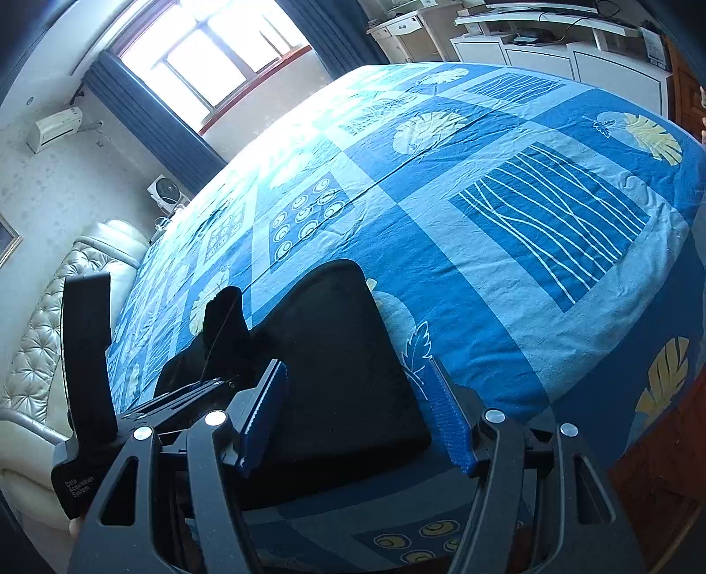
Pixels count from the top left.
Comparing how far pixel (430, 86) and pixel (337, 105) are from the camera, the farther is pixel (337, 105).
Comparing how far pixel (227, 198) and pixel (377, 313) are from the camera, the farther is pixel (227, 198).
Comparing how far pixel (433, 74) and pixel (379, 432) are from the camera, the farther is pixel (433, 74).
